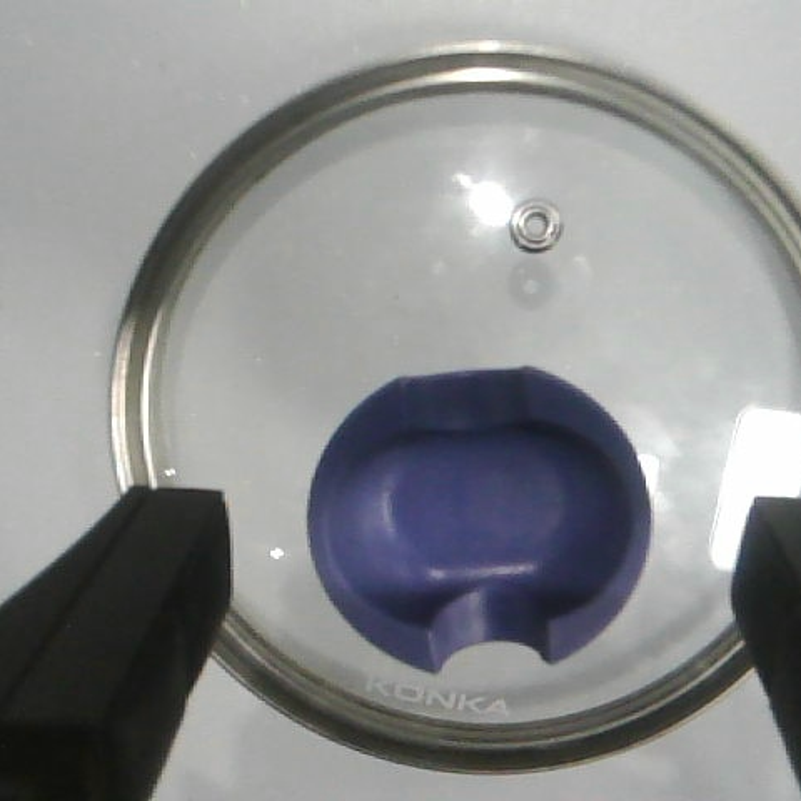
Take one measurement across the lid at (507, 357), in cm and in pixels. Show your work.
True span ≈ 16.9 cm
Edges: (295, 716), (663, 94)
Span in the image = sqrt((663 - 295)^2 + (716 - 94)^2) = 723 px
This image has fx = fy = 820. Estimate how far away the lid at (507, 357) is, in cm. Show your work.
Distance = focal length * true span / span in the image = 820 * 16.9 / 723 = 19.2 cm
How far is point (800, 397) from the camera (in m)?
0.19
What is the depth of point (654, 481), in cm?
19.8
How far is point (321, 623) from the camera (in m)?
0.21
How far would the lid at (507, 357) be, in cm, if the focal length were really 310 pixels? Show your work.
Distance = focal length * true span / span in the image = 310 * 16.9 / 723 = 7.2 cm
